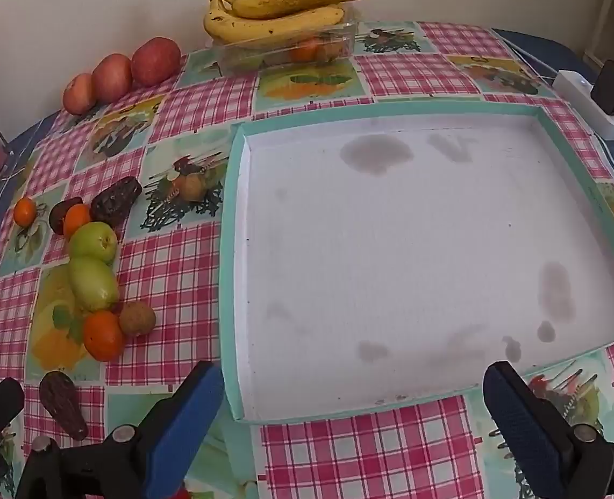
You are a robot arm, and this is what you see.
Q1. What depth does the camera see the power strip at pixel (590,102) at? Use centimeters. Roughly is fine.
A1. 27 centimetres

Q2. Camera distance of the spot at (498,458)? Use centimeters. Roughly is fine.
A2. 14 centimetres

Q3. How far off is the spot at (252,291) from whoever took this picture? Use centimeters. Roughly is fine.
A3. 22 centimetres

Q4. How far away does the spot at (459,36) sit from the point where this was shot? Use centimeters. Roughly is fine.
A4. 40 centimetres

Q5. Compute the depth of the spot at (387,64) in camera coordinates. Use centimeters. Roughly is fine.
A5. 35 centimetres

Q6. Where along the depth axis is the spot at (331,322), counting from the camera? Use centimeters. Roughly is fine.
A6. 20 centimetres

